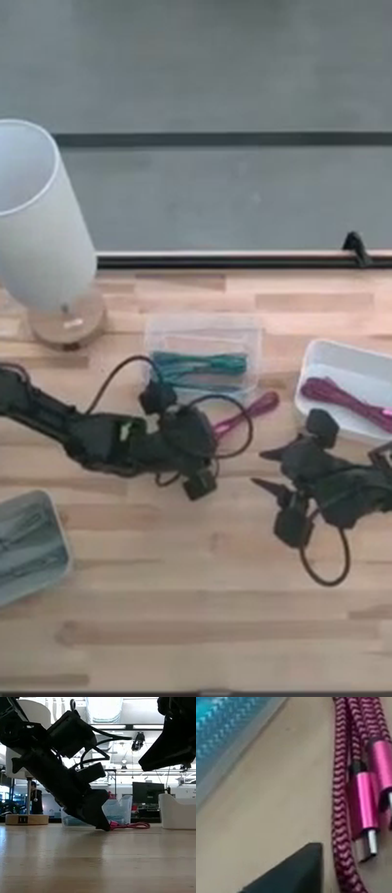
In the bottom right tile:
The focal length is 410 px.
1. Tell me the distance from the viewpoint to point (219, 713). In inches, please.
5.1 inches.
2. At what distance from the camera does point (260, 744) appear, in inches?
5.3 inches, roughly.
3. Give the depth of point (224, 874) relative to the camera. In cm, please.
The camera is 11.7 centimeters from point (224, 874).
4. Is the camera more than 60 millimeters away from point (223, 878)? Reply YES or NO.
YES.
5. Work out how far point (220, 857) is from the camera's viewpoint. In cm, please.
Approximately 12.0 centimeters.
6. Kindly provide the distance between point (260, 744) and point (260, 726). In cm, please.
It's about 0.7 centimeters.
